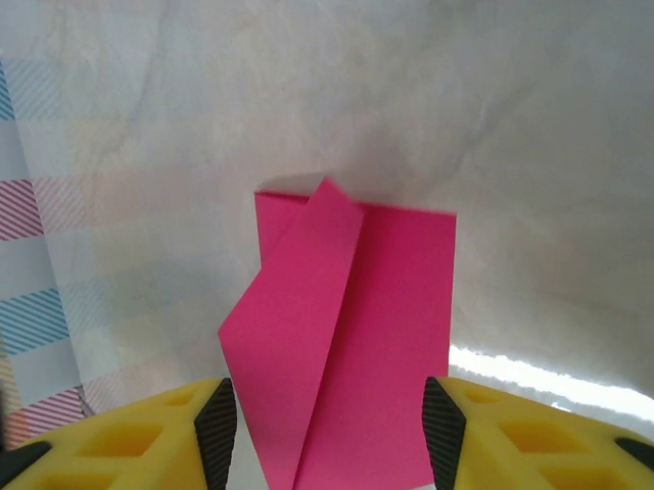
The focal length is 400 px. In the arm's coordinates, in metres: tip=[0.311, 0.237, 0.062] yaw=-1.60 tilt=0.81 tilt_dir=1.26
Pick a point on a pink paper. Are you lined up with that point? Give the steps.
Pink paper: pixel (276, 336)
Where the gripper would land, going straight down: (442, 326)
Error right in the picture ~ -0.067 m
Error up in the picture ~ -0.023 m
Picture right, in the arm's axes = (cos(yaw), sin(yaw)) = (cos(-1.60), sin(-1.60)) = (-0.029, -1.000)
Picture up, in the arm's axes = (-sin(yaw), cos(yaw)) = (1.000, -0.029)
Move = error right * picture right + error up * picture up = -0.067 * (-0.029, -1.000) + (-0.023) * (1.000, -0.029) = (-0.021, 0.068) m
Target = tip + move = (0.311, 0.237) + (-0.021, 0.068) = (0.290, 0.305) m
Length of the move = sqrt((-0.021)**2 + 0.068**2) = 0.071 m
Lined up (within 0.02 m)? 0.071 >= 0.02, so no
